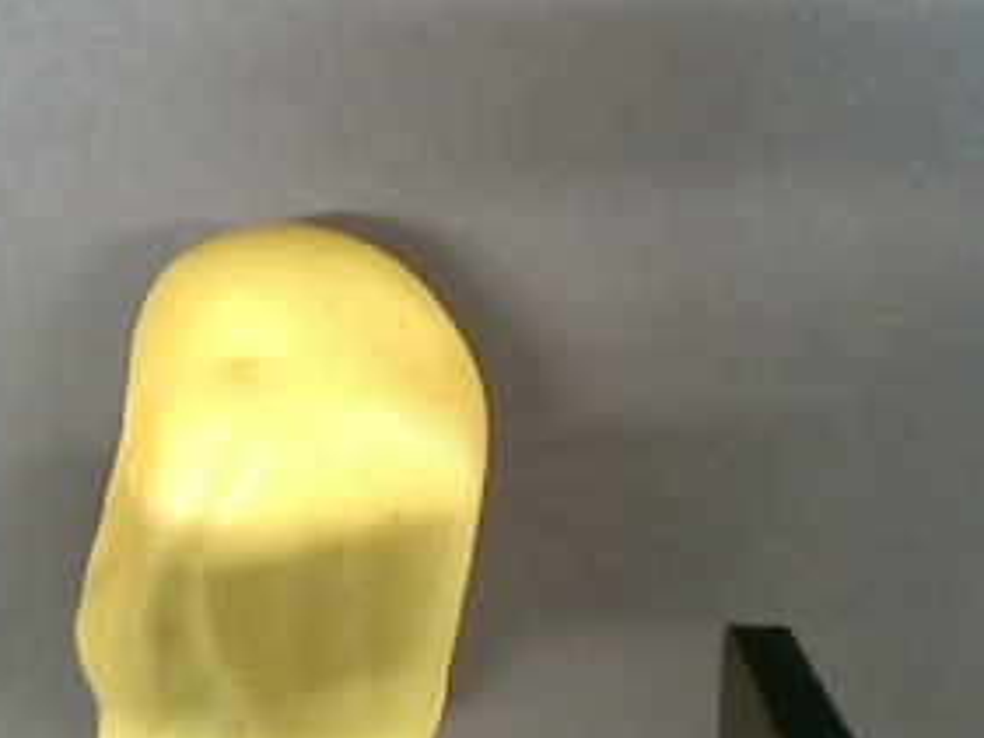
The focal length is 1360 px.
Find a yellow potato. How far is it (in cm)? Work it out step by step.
Position in the image: (278, 564)
Edges: (106, 504), (467, 573)
Apparent size = √((467 − 106)² + (573 − 504)²) = 368 px
Real size ≈ 5.1 cm
Distance = focal length × real size / apparent size = 1360 × 5.1 / 368 = 18.8 cm
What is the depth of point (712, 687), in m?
0.229
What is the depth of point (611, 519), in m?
0.227
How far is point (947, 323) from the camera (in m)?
0.224
